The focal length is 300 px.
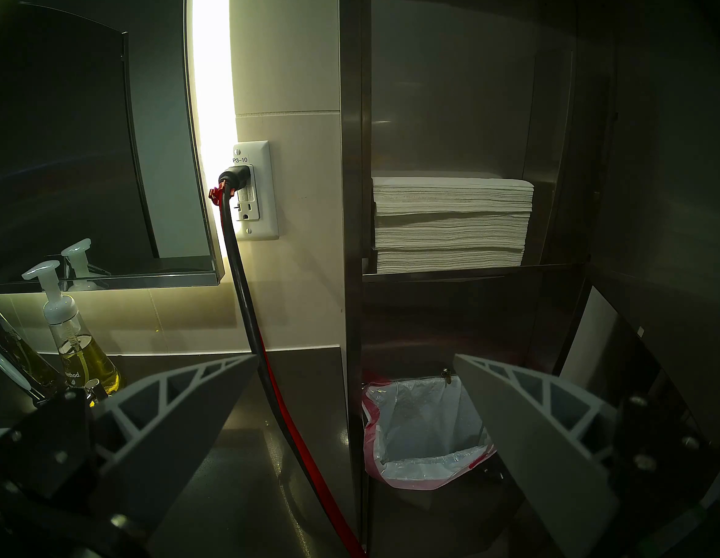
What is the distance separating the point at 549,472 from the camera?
0.206 feet

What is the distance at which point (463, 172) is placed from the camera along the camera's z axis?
1.244 ft

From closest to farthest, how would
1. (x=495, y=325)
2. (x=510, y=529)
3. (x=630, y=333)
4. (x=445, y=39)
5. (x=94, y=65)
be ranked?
(x=94, y=65), (x=445, y=39), (x=495, y=325), (x=630, y=333), (x=510, y=529)

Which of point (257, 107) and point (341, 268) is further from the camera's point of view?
point (341, 268)

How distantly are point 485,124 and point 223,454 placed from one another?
0.50m

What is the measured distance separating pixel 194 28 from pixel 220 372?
0.38 m

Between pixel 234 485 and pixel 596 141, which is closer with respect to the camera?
pixel 234 485

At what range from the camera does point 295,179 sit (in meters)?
0.36

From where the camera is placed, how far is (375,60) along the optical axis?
1.023 ft

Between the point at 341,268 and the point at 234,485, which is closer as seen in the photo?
the point at 234,485

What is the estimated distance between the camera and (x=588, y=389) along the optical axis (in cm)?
61.4

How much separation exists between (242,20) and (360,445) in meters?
0.65

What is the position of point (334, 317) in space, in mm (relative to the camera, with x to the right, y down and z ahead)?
(-37, 60, 451)

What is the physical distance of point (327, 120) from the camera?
338 mm

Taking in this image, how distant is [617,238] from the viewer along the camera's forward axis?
0.45 m

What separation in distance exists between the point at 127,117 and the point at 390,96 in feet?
0.95

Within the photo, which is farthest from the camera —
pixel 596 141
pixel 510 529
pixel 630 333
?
pixel 510 529

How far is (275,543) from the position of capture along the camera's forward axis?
0.23 meters

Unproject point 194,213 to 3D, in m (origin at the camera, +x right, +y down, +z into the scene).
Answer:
(-0.182, -0.072, 0.311)

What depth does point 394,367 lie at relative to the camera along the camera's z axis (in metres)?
0.57

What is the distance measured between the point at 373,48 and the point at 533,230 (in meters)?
0.33

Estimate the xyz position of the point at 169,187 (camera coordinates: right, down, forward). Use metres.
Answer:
(-0.205, -0.098, 0.297)

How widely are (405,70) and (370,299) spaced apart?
0.30 meters
